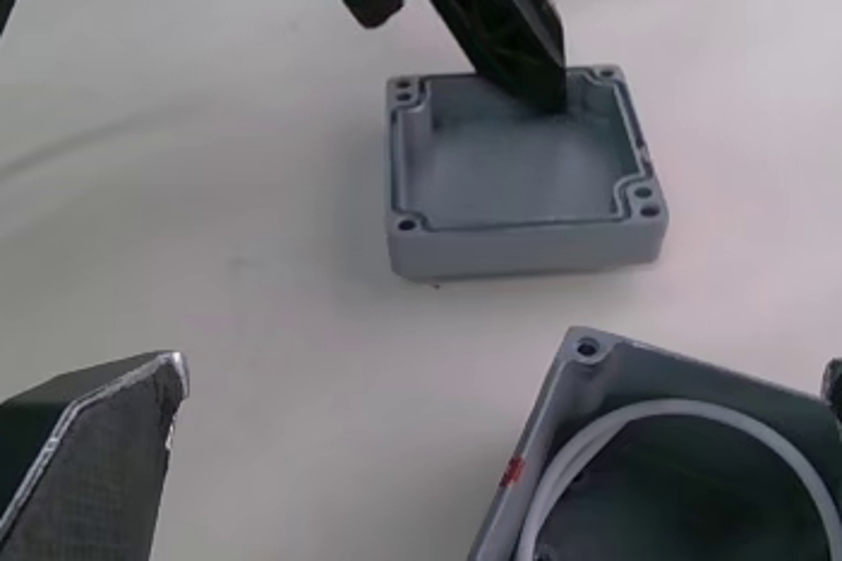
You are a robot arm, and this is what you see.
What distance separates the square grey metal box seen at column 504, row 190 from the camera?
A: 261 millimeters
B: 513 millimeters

A

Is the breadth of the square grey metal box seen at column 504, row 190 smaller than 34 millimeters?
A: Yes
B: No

B

